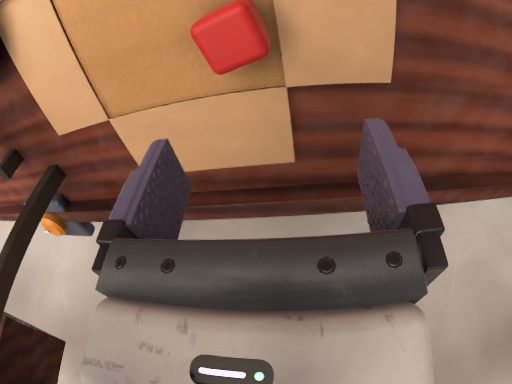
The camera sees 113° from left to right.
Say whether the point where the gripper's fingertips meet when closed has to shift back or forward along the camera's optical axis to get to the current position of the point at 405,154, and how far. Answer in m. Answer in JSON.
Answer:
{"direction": "back", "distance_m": 0.041}

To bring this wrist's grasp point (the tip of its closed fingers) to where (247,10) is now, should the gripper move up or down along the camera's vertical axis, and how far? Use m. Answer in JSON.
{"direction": "up", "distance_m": 0.109}

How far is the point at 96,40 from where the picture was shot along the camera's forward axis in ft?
0.67

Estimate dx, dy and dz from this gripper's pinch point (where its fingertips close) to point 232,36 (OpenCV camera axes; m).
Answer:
(-0.023, -0.094, 0.035)

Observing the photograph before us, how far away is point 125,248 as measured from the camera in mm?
75

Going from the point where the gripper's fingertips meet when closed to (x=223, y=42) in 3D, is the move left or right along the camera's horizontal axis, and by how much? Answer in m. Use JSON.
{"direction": "left", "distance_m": 0.029}

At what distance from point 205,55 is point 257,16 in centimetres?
5.2

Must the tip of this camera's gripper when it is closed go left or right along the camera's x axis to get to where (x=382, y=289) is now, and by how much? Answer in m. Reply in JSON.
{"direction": "right", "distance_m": 0.025}

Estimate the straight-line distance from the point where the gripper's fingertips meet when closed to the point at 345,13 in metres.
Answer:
0.16

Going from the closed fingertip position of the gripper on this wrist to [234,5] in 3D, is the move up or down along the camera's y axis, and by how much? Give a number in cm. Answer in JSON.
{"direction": "up", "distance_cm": 11.2}

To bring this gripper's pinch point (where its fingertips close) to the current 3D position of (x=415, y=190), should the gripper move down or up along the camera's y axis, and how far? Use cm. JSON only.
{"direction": "down", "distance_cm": 1.8}

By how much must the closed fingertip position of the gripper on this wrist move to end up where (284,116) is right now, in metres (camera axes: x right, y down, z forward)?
(0.025, -0.063, 0.142)

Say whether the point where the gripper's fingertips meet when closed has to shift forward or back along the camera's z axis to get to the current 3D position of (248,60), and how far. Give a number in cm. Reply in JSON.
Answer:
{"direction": "forward", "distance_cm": 5.0}

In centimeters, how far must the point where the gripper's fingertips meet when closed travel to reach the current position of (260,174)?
22.3

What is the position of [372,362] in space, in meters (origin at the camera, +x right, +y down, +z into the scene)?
(0.025, 0.036, 0.043)

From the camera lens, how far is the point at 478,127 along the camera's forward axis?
249mm

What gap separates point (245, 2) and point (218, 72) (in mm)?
60

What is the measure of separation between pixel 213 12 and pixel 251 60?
0.05m

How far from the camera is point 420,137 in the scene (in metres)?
0.28

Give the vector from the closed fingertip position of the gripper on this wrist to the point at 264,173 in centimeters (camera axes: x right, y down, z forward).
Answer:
(0.6, -0.7, 22.1)
